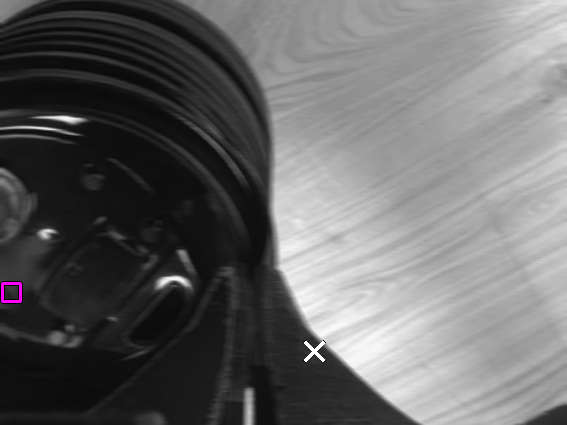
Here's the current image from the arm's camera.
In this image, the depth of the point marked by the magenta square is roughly 16 cm.
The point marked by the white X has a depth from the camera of 10 cm.
